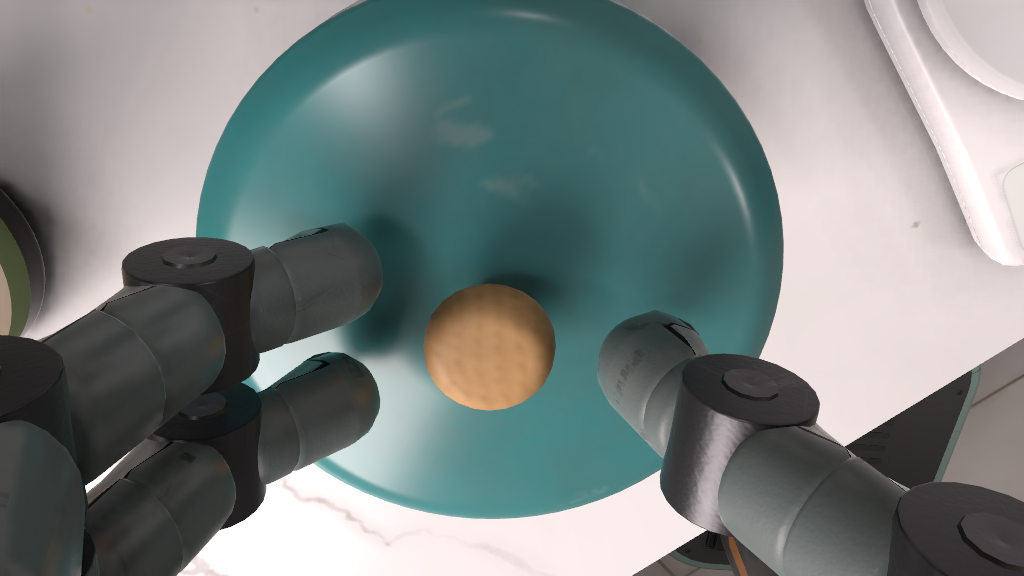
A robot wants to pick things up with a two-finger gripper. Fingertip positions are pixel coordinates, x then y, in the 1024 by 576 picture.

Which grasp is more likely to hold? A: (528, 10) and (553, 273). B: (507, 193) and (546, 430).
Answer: B

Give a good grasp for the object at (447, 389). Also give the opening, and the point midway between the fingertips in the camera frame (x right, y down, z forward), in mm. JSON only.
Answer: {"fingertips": [[489, 152], [494, 473]], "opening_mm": 58, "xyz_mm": [-3, 6, 132]}

